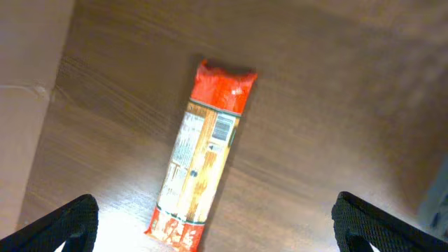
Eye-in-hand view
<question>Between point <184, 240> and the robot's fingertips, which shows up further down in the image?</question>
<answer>point <184, 240></answer>
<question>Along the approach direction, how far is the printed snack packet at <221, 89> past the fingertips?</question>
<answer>24.7 centimetres</answer>
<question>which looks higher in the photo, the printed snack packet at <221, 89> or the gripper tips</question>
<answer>the printed snack packet at <221, 89></answer>
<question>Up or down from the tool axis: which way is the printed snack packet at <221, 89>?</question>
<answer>down</answer>
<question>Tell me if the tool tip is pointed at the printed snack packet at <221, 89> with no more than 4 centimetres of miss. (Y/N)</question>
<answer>Y</answer>
